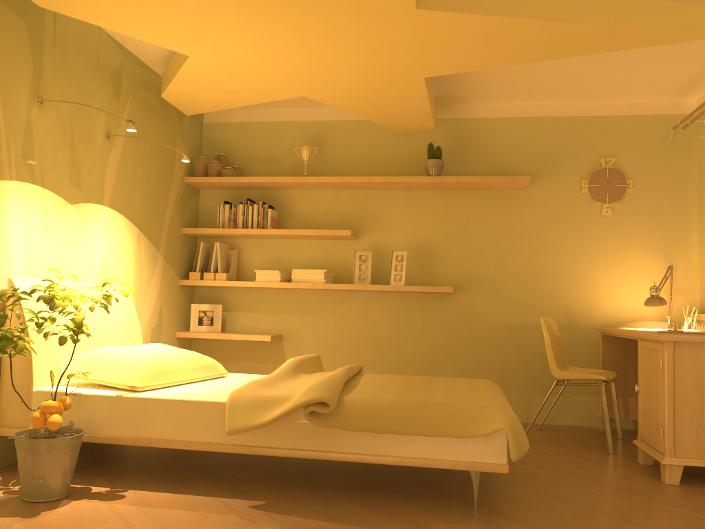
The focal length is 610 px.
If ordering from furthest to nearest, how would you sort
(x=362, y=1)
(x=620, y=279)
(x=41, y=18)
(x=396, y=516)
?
(x=620, y=279) > (x=41, y=18) > (x=362, y=1) > (x=396, y=516)

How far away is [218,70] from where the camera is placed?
140 inches

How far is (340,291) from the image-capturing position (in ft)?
15.7

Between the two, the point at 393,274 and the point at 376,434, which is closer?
the point at 376,434

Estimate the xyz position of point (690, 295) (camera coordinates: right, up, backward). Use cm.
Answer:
(243, -22, -438)

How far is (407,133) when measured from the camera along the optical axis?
480cm

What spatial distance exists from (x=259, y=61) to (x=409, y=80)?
876 millimetres

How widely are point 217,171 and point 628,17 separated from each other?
3.06m

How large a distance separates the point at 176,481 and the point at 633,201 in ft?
12.0

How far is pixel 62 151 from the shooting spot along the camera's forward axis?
3271mm

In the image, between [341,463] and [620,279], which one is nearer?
[341,463]

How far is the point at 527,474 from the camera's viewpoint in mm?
3048

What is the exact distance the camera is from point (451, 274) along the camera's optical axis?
467 centimetres

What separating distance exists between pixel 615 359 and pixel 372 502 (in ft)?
8.19

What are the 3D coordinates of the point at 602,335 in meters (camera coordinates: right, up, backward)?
(1.76, -0.50, -4.30)

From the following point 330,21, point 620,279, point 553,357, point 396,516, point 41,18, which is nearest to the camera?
point 396,516

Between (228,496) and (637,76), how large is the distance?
3.62m

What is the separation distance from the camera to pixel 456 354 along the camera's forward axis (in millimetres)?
4611

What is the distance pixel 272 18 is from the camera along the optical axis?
114 inches

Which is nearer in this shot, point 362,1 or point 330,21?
point 362,1

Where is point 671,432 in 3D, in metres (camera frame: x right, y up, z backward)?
(1.56, -0.82, -2.98)

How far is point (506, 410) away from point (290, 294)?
2.70m

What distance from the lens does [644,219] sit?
4468 mm
